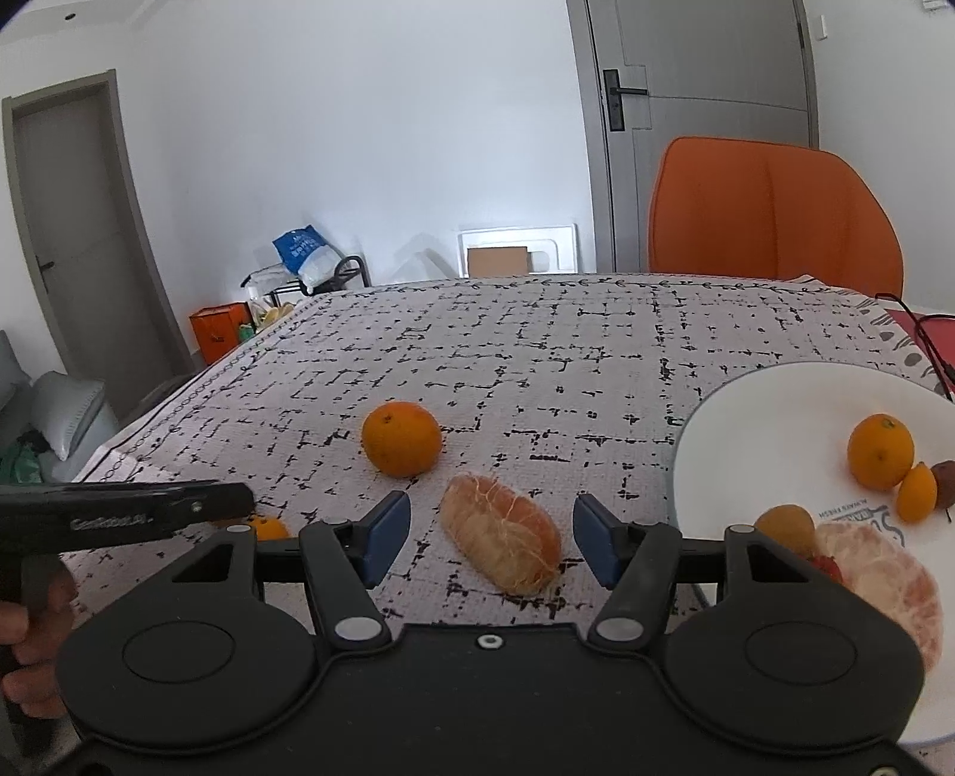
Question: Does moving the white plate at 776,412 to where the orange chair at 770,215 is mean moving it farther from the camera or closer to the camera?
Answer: Farther

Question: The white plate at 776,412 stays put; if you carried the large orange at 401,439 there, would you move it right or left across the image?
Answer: Right

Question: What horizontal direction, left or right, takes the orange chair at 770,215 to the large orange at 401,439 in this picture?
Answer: Left

